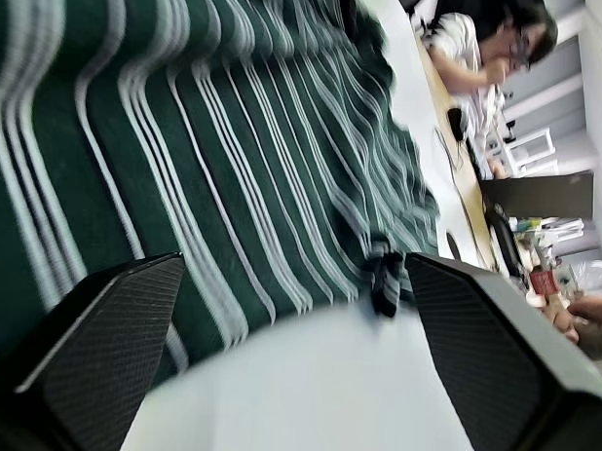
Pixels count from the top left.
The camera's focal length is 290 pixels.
distance to the surface at (319, 72) minus distance to the surface at (182, 430) = 156 mm.
estimated depth of the surface at (258, 112) = 176 mm.
the surface at (447, 108) distance from viewpoint = 789 mm.
the surface at (412, 444) depth = 181 mm.
the surface at (512, 304) depth from viewpoint = 61 mm.
